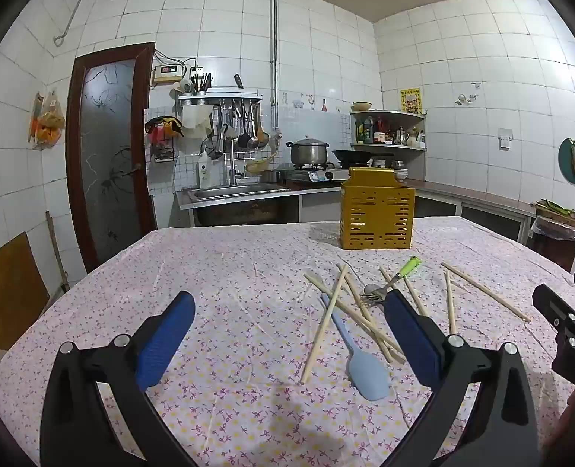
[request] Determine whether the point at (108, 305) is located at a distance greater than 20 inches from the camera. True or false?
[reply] false
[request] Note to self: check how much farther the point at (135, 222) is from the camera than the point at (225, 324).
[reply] 42.9 inches farther.
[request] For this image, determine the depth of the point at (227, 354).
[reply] The point at (227, 354) sits about 8.1 inches away.
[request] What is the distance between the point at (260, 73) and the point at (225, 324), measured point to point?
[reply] Best guess: 70.4 inches.
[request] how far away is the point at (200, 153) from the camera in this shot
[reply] It's about 55.9 inches away.
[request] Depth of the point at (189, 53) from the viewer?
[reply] The camera is 44.8 inches from the point at (189, 53).
